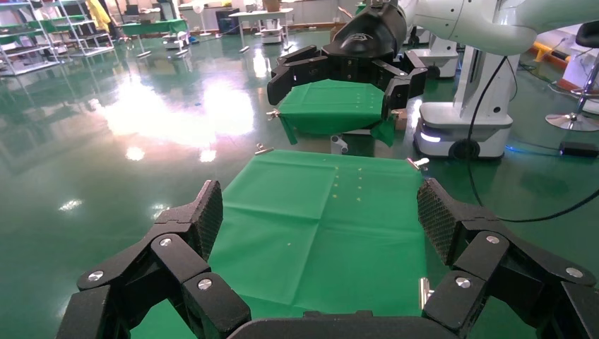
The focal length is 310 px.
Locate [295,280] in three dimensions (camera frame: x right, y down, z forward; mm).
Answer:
(-11, 244, 702)

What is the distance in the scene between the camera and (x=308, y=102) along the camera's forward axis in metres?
1.829

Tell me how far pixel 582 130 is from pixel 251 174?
9.180ft

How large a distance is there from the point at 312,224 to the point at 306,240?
65mm

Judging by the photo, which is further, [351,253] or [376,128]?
[376,128]

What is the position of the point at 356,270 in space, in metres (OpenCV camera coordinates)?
(0.131, 0.228, 0.717)

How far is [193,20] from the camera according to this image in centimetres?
652.2

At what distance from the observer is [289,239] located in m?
0.819

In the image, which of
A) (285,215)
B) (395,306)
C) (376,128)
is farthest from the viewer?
(376,128)

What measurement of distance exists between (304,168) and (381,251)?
463 millimetres

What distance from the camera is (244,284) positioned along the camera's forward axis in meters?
0.703

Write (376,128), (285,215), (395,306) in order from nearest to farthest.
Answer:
1. (395,306)
2. (285,215)
3. (376,128)

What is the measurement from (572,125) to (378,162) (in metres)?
2.312

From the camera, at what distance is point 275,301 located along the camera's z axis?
0.657 meters

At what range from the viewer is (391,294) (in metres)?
0.660

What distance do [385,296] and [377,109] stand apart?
1.291m

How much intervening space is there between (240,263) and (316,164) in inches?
20.09

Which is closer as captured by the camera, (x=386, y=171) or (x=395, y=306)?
(x=395, y=306)

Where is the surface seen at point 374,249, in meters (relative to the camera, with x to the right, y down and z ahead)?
(0.186, 0.192, 0.773)

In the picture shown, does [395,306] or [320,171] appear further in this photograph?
[320,171]

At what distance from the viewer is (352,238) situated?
0.808 meters

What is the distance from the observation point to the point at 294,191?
3.294ft

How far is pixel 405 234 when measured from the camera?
2.675 feet
